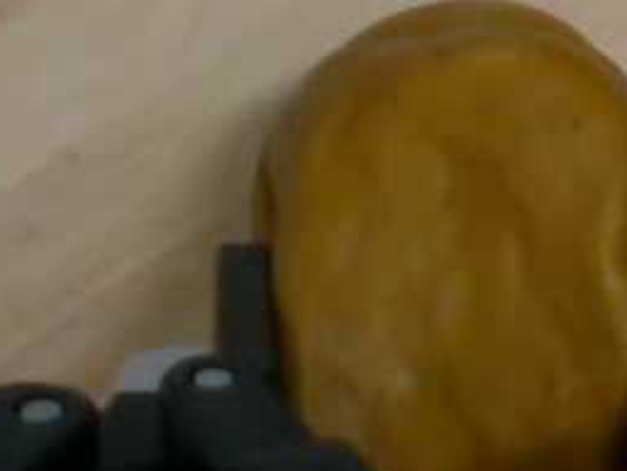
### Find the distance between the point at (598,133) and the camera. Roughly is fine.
Approximately 17 cm.

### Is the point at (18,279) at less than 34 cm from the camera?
yes

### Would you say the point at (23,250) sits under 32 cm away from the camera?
yes

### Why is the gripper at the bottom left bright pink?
It isn't pink; it's black.

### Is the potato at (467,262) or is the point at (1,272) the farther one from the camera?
The point at (1,272) sits farther back.

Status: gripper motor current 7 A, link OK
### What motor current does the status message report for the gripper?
7 A

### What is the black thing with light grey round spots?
Part of the gripper.

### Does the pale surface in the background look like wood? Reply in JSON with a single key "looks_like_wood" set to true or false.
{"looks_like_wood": true}

